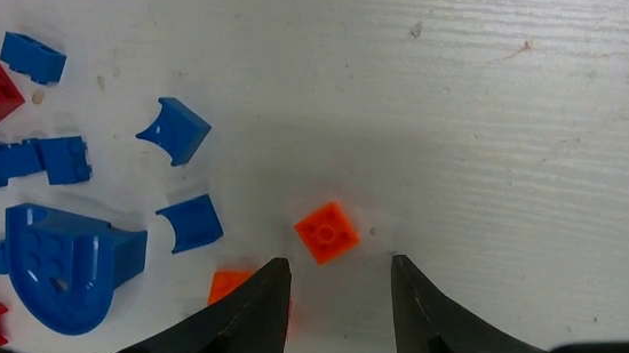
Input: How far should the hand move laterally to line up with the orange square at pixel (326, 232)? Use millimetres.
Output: 4 mm to the left
